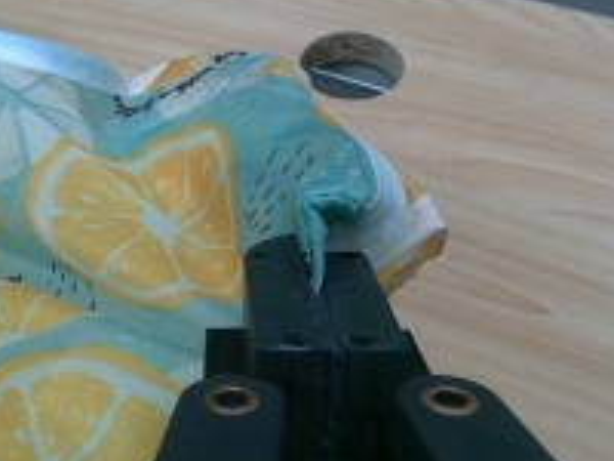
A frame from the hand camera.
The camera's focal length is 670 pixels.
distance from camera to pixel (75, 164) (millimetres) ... 195
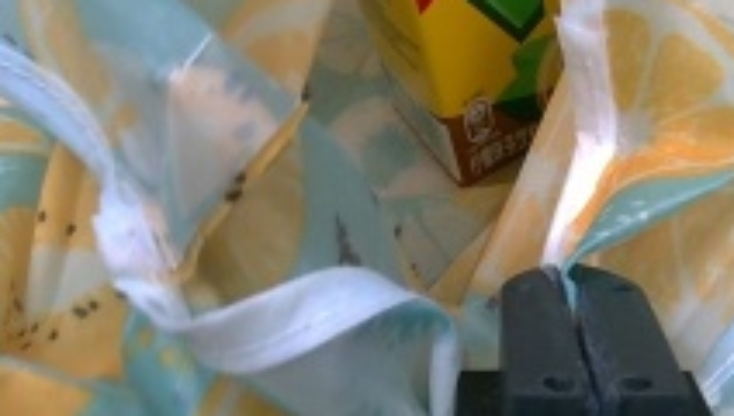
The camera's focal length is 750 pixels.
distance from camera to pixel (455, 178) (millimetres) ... 187
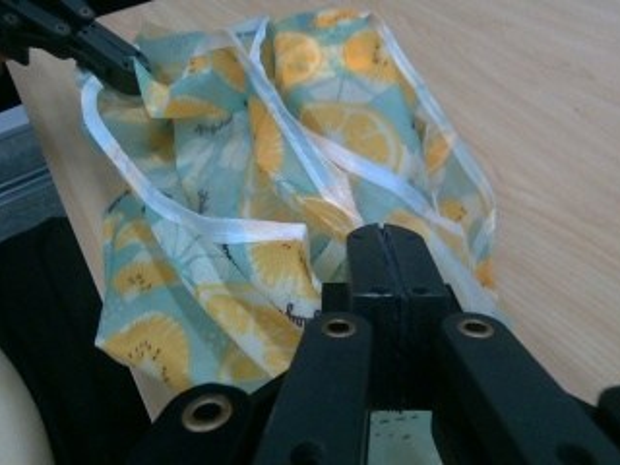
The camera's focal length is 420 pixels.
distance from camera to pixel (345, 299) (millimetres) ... 90
